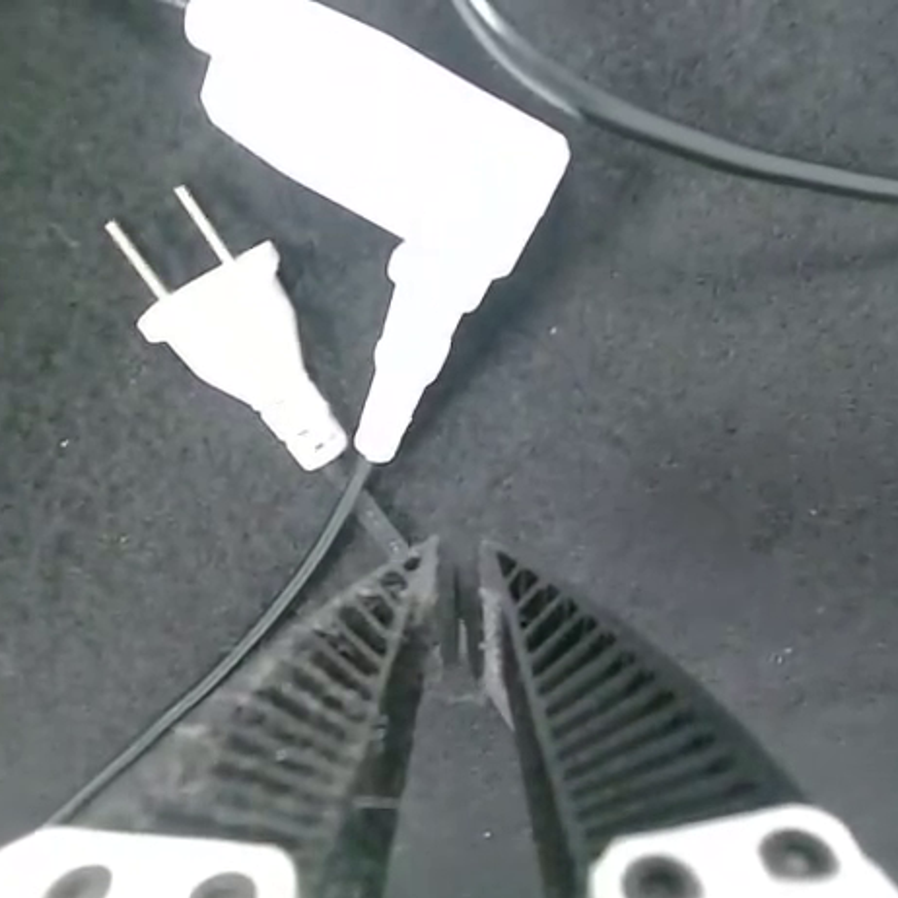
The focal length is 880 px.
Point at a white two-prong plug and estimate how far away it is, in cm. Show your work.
Pixel: (234, 321)
Endpoints: (177, 354), (293, 310)
Span in pixels = √((293 − 177)² + (354 − 310)²) = 124 px
Real span ≈ 2.2 cm
Distance = focal length × real span ÷ span in pixels = 880 × 2.2 ÷ 124 = 15.6 cm
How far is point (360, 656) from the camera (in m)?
0.10
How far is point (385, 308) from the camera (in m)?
0.15
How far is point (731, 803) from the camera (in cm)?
8.5
